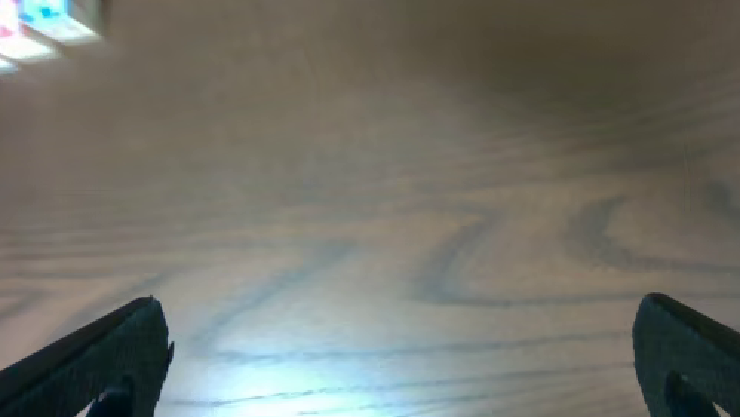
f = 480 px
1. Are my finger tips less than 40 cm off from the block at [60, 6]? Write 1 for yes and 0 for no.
1
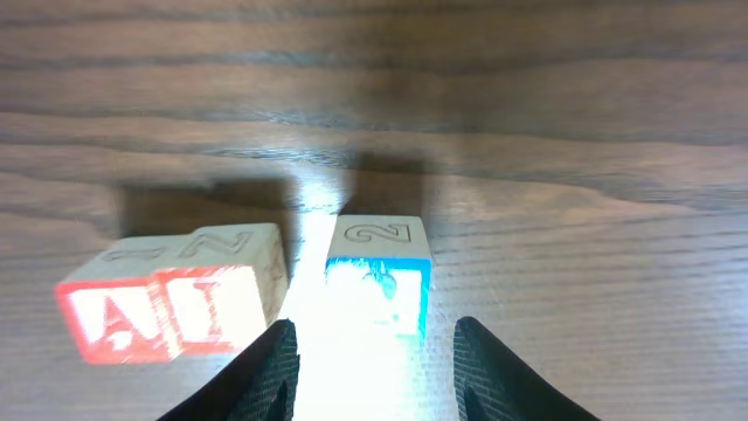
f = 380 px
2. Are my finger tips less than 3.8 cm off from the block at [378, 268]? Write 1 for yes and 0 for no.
1
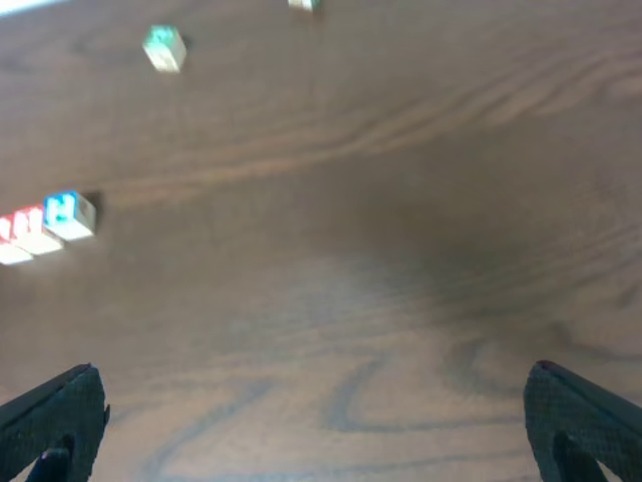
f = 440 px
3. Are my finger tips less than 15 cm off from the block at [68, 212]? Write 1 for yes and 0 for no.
0
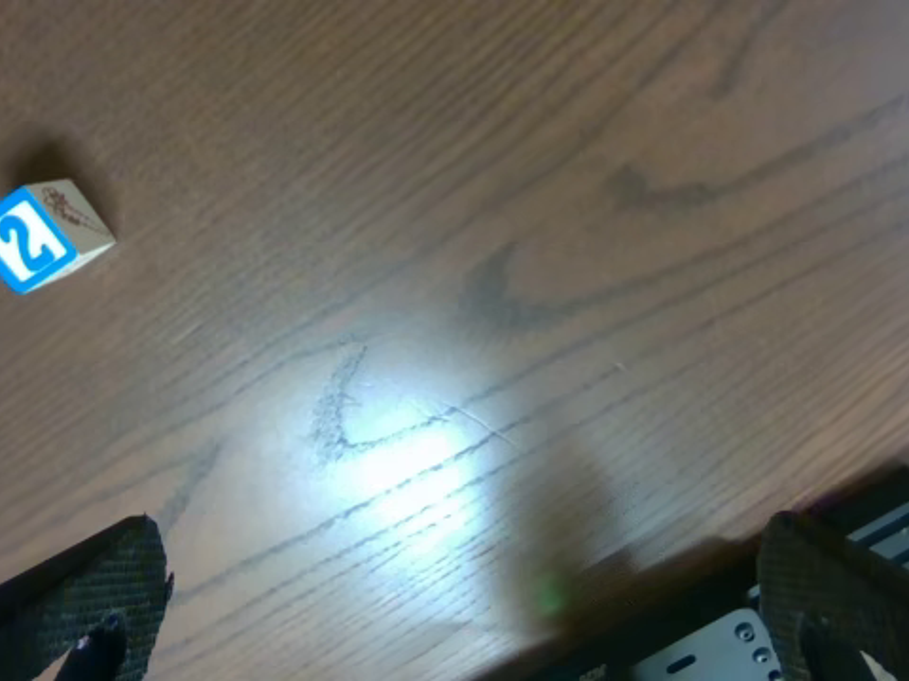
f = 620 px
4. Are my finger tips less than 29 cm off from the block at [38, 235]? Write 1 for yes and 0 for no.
1
